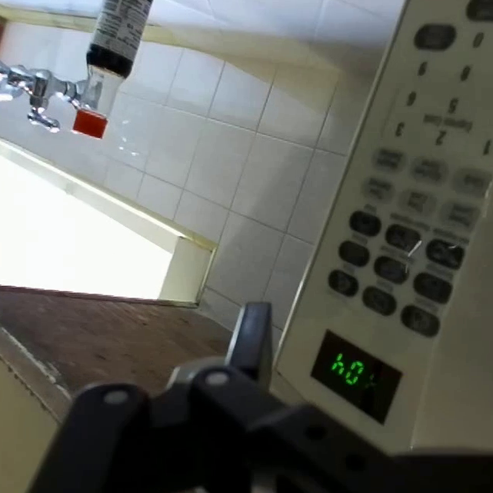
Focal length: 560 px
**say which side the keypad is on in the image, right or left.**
right

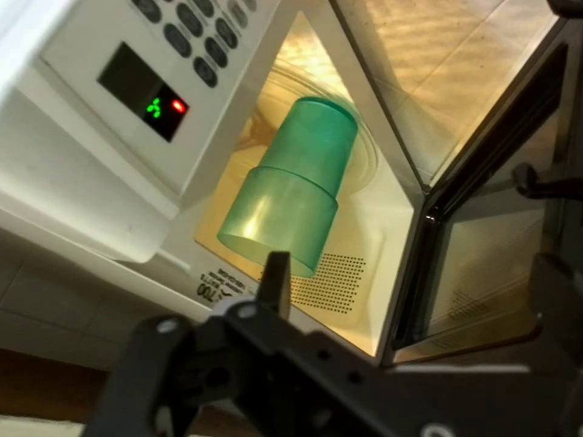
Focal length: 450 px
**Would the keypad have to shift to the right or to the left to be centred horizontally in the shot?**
right

